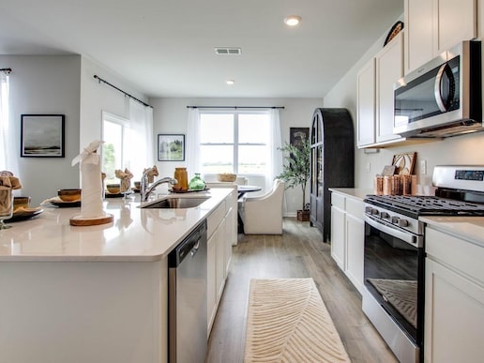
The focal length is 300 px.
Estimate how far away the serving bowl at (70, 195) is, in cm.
202.5
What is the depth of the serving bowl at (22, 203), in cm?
162.7
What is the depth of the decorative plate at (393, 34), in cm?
262.0
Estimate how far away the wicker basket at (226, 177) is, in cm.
467.6
